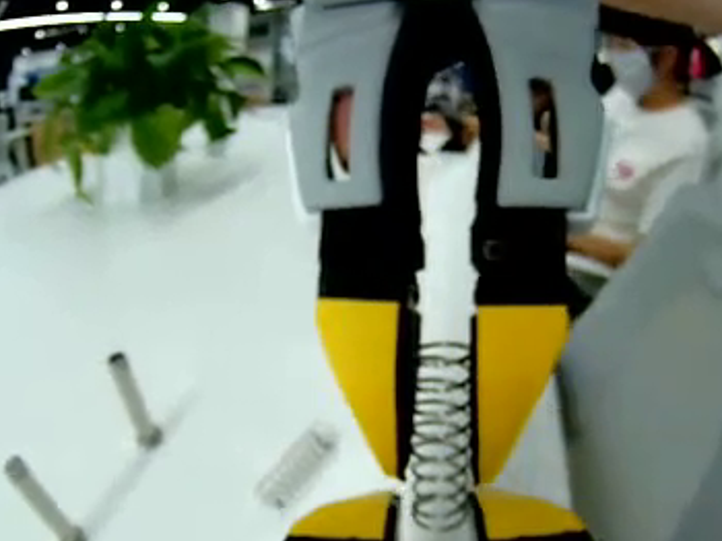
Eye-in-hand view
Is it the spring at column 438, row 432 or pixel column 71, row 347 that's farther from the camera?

Pixel column 71, row 347.

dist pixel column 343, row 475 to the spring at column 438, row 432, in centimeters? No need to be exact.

About 11 centimeters.

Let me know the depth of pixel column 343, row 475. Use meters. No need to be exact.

About 0.20 meters.

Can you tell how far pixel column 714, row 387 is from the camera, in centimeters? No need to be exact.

About 15 centimeters.

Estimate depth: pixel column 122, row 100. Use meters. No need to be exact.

About 0.48 meters.

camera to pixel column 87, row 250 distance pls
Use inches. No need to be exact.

About 18 inches.

